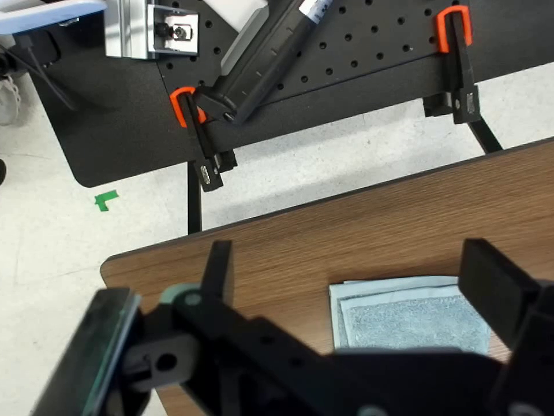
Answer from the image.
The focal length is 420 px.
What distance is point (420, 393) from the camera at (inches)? 3.3 in
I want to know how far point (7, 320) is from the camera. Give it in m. 1.430 m
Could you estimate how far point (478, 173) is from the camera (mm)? 469 mm
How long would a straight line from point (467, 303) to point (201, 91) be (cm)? 37.9 cm
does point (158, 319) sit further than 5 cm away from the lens yes
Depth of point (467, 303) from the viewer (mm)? 492 mm
